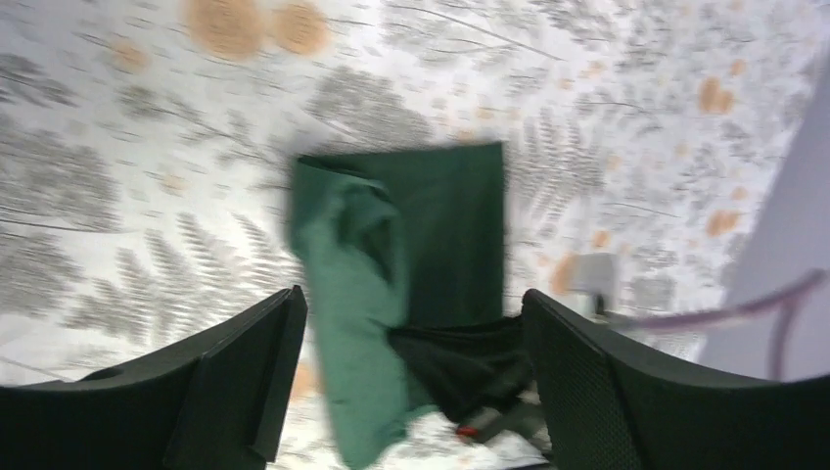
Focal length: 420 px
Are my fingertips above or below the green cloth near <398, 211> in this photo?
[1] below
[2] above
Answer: 1
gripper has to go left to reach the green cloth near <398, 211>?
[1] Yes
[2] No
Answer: 1
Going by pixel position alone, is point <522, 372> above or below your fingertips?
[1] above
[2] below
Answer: 2
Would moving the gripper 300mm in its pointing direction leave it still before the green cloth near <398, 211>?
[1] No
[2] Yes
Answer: 1
